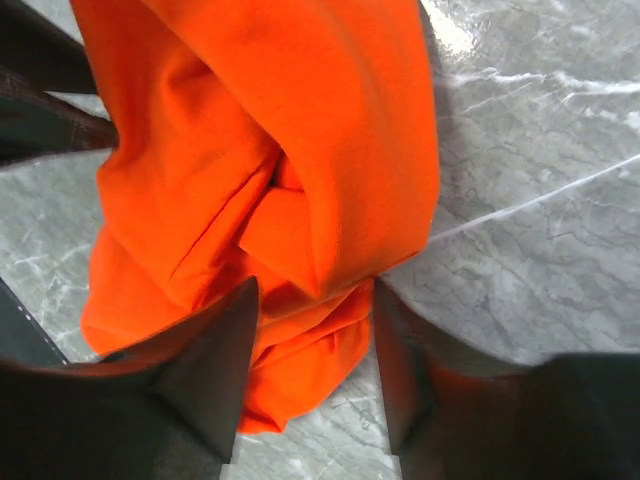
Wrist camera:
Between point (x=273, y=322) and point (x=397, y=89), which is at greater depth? Point (x=273, y=322).
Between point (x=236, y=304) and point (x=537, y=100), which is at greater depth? Point (x=537, y=100).
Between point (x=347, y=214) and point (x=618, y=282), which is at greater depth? Point (x=618, y=282).
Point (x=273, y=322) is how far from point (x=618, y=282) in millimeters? ~142 millimeters.
